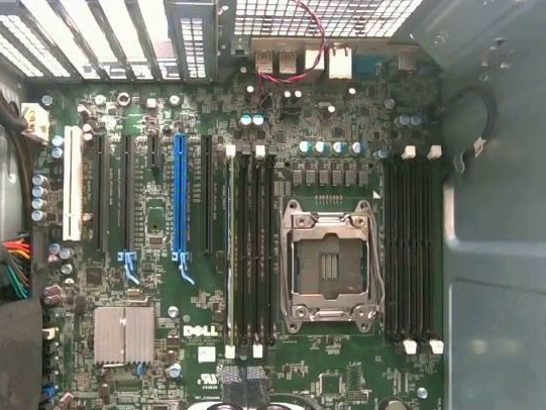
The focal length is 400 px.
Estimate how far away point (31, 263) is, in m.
0.285
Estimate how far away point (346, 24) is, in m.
0.264
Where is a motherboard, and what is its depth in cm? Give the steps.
Position in the image: (219, 226)
Endpoints: (50, 250), (439, 246)
Span in pixels = sqrt((439 - 50)**2 + (250 - 246)**2) = 389 px
Physical span ~ 30.3 cm
Depth = focal length * physical span / span in pixels = 400 * 30.3 / 389 = 31.2 cm
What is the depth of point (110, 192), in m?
0.310
